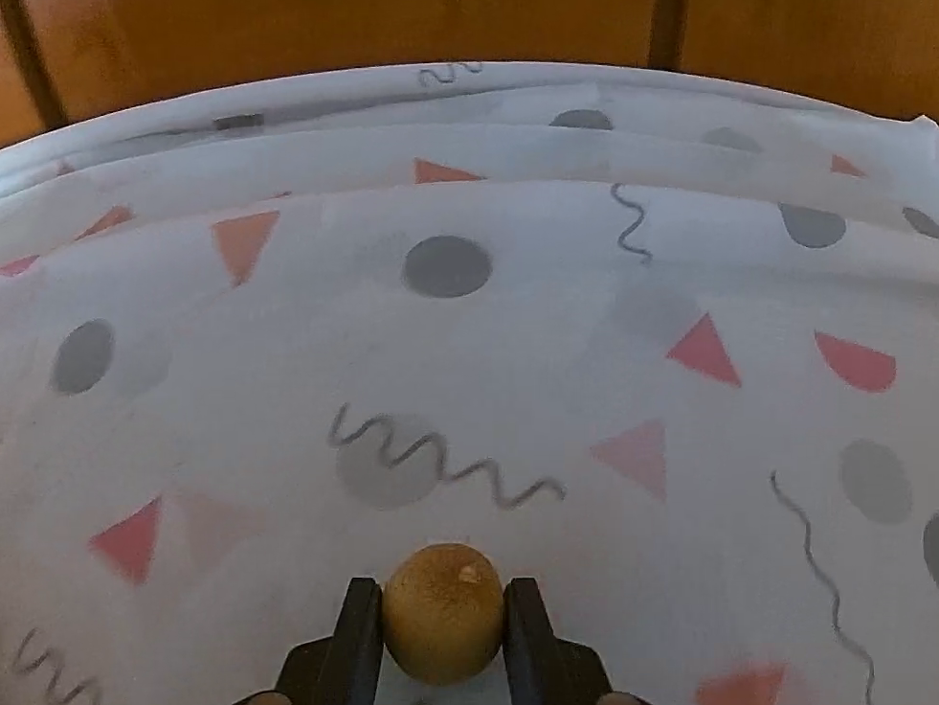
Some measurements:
the small tan round fruit near (445,588) width:
23mm
